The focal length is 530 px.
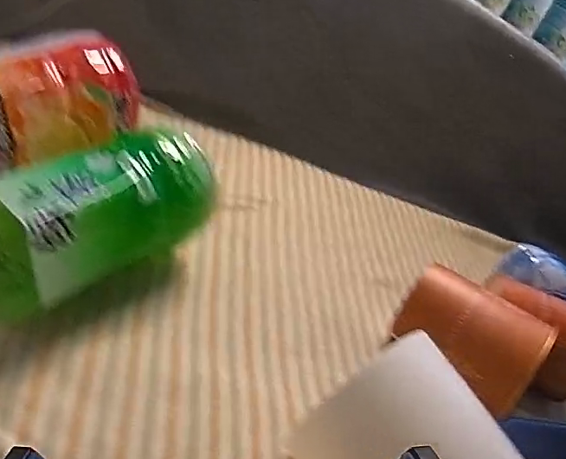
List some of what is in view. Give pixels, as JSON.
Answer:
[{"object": "cup", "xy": [392, 449]}]

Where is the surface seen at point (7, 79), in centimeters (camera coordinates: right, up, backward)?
(-12.4, 7.4, -21.6)

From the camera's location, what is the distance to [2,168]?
21.7 cm

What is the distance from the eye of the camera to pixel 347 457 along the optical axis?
171mm

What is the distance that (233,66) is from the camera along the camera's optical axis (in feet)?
1.501

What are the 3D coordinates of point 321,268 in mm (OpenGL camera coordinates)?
(25, -25, -342)

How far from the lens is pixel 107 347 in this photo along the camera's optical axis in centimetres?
21.8

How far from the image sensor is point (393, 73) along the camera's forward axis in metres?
0.482

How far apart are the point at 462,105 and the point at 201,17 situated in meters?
0.263

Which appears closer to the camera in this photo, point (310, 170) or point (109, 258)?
point (109, 258)

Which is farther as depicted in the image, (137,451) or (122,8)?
(122,8)

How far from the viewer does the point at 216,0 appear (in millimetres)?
423

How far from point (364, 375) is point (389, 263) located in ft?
0.720

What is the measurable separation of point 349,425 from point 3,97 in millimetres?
200

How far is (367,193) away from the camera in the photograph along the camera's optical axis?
0.461 meters

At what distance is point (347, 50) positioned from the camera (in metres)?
0.465

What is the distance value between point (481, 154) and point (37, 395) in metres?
0.493

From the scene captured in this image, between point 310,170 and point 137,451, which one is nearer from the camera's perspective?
point 137,451
